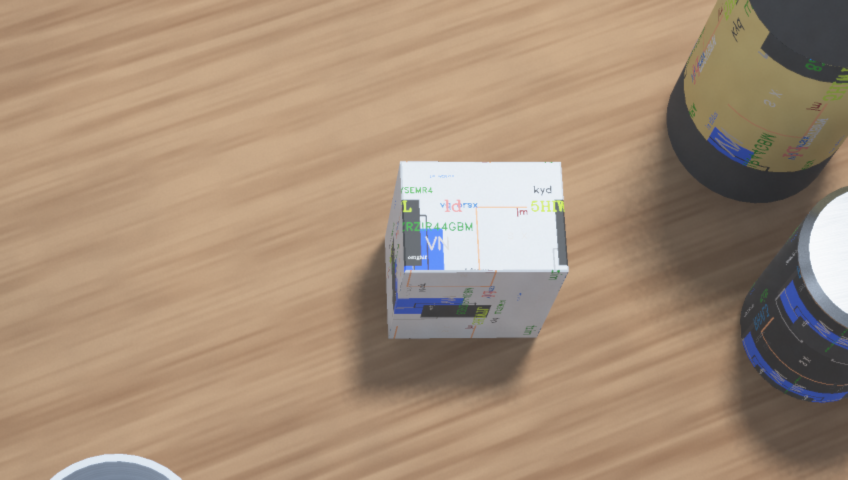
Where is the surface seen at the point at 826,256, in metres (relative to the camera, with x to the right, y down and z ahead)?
(0.178, 0.007, 0.806)

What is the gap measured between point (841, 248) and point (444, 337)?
19.8 cm

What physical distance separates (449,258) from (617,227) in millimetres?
146

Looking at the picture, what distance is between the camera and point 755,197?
92.7cm

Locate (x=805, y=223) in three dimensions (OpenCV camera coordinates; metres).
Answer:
(0.170, -0.007, 0.815)

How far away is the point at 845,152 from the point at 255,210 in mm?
308

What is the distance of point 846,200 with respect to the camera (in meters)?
0.817

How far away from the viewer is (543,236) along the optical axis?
32.01 inches

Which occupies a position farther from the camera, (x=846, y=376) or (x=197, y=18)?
(x=197, y=18)

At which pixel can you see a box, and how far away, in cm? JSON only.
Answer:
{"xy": [474, 249], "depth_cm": 80.8}

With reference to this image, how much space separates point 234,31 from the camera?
37.08 inches

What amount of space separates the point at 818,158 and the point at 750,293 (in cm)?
7.4

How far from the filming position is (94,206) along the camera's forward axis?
900 mm

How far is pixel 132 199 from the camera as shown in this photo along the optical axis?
90.3 centimetres

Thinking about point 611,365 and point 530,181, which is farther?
point 611,365

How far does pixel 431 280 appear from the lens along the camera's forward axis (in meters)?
0.813

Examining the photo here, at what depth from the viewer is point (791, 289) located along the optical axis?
2.697 feet

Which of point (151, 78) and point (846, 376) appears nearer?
point (846, 376)
